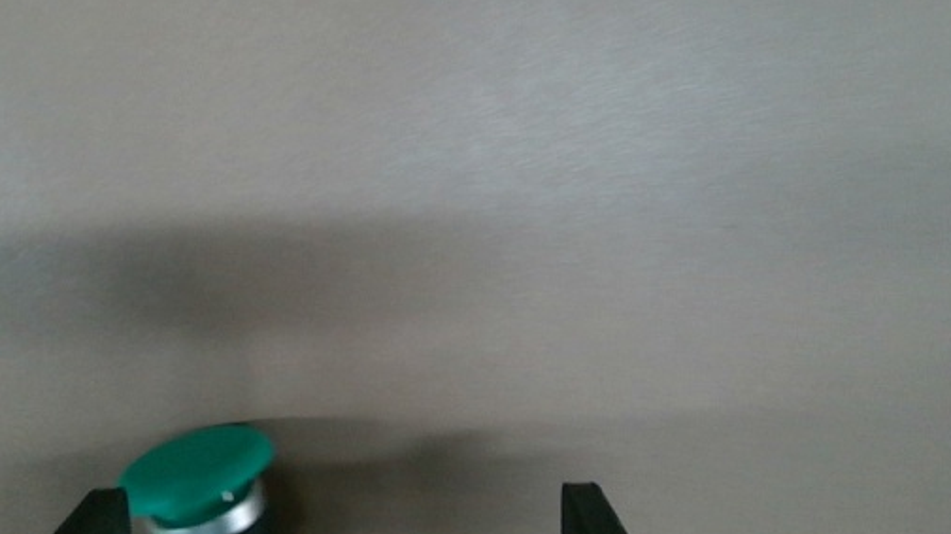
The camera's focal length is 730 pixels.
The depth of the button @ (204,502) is 16.7 centimeters.
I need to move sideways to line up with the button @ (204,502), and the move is 3.3 centimeters left.
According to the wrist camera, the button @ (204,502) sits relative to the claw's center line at 0.3 centimeters down.
